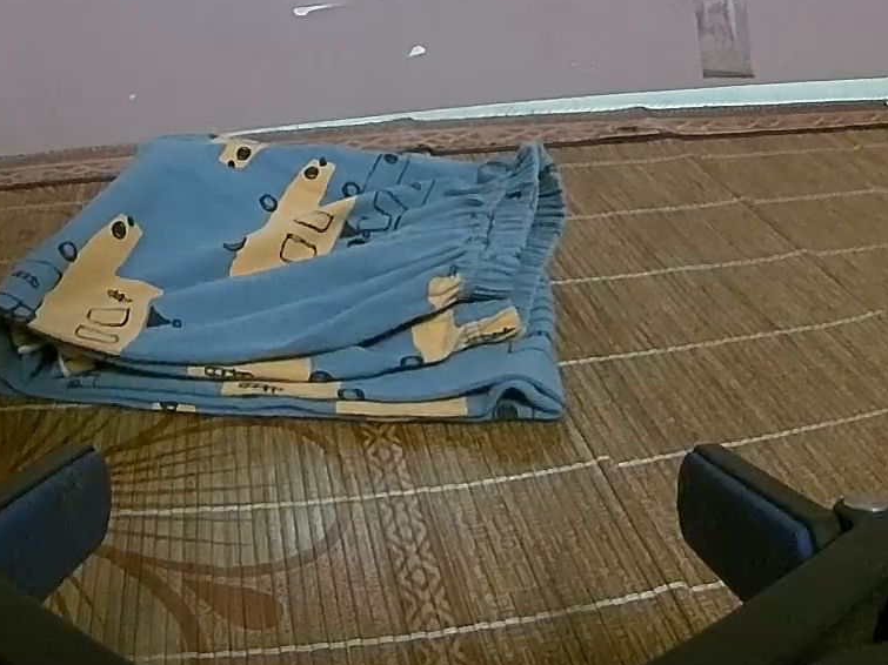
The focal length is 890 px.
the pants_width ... 197 millimetres
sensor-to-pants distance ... 312 millimetres
